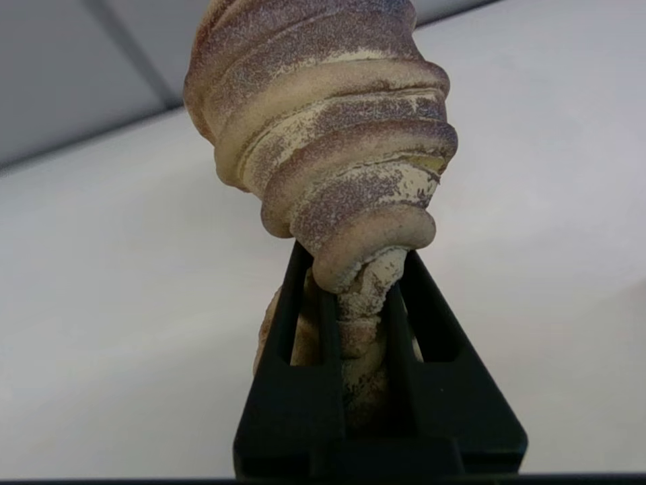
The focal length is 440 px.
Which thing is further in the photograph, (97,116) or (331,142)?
(97,116)

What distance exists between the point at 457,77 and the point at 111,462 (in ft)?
0.818

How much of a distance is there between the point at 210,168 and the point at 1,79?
89 mm

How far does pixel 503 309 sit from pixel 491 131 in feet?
0.290

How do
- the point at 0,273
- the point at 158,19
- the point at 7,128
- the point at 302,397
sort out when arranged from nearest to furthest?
the point at 302,397 → the point at 158,19 → the point at 7,128 → the point at 0,273

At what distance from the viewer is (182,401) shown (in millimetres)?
198

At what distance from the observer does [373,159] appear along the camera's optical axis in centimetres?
8.7

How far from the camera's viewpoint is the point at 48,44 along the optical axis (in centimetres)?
15.3

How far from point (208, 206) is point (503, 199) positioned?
144 millimetres

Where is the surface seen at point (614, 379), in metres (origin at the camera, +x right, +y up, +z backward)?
(0.132, -0.062, -0.195)

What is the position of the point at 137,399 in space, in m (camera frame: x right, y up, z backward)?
(-0.086, -0.072, -0.198)

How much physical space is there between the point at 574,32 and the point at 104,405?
0.298 meters

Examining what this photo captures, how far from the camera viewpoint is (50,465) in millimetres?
194

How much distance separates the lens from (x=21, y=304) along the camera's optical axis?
207mm

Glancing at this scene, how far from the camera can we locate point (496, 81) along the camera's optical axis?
0.729 feet

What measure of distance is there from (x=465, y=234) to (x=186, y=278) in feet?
0.445

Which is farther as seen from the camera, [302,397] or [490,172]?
[490,172]

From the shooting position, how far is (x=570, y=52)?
0.224 m

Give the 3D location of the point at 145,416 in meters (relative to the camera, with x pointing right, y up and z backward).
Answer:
(-0.082, -0.080, -0.197)

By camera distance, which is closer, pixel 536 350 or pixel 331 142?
pixel 331 142

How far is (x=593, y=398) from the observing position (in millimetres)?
194

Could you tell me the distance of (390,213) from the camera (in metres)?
0.084

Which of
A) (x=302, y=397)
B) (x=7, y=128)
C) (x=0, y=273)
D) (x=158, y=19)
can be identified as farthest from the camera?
(x=0, y=273)
